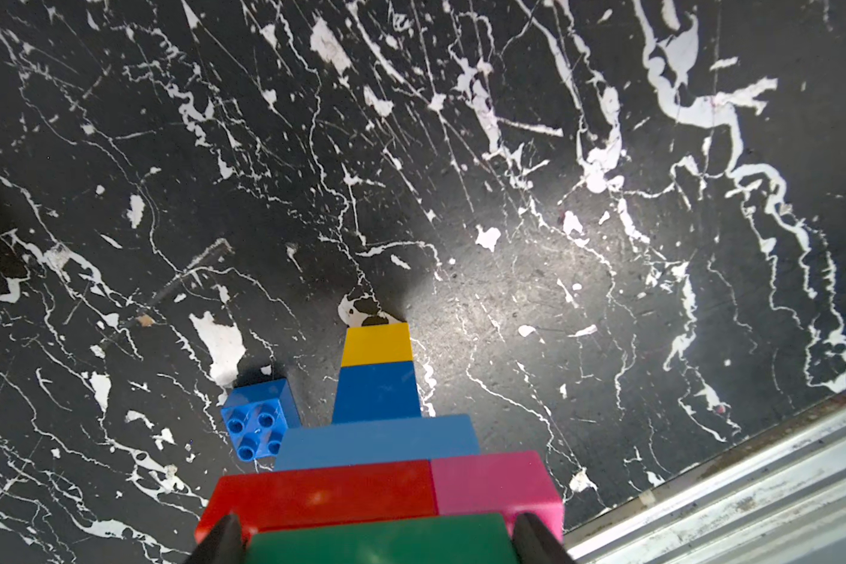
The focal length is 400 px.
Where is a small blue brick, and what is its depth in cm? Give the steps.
Pixel: (406, 439)
Edge pixels: (283, 449), (475, 433)
Size in the image = sqrt((475 - 283)^2 + (449 - 433)^2) = 193 px
Real size: about 5.9 cm
Depth = focal length * real size / size in the image = 400 * 5.9 / 193 = 12.2 cm
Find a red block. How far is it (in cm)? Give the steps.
Pixel: (378, 491)
Edge pixels: (204, 511), (433, 492)
Size in the image = sqrt((433 - 204)^2 + (511 - 492)^2) = 230 px
Real size: about 5.9 cm
Depth = focal length * real size / size in the image = 400 * 5.9 / 230 = 10.3 cm
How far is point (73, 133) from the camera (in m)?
0.176
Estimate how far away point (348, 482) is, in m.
0.109
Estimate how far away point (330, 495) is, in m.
0.105
